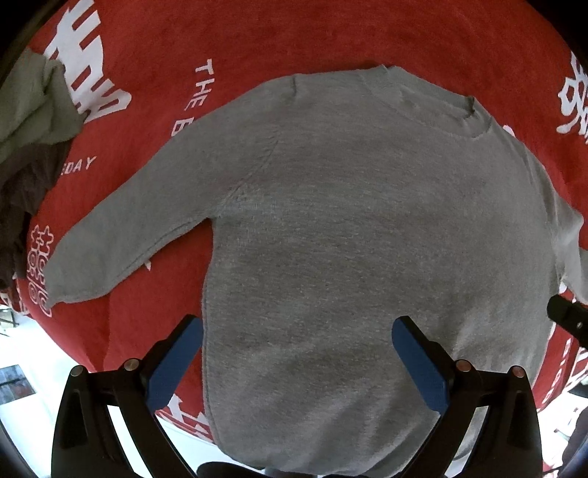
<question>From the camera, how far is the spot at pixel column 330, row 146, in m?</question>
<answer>The camera is 0.165 m from the spot at pixel column 330, row 146.</answer>
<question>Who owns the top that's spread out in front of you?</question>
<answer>I can't tell who owns it from this photo.</answer>
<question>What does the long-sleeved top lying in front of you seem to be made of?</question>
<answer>It seems to be made of a soft knitted fabric.</answer>
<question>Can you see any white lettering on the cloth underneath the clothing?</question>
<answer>Yes, there is white lettering printed on the cloth.</answer>
